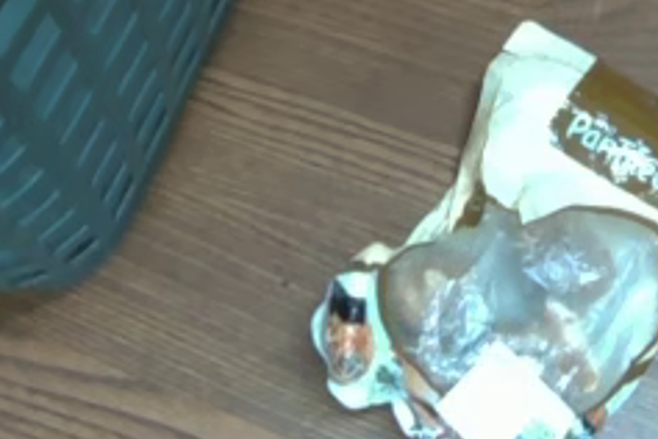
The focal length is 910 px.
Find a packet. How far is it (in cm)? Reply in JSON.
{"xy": [484, 329], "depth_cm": 38.6}
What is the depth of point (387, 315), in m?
0.39
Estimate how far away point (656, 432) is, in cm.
40.2
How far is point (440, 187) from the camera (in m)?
0.46
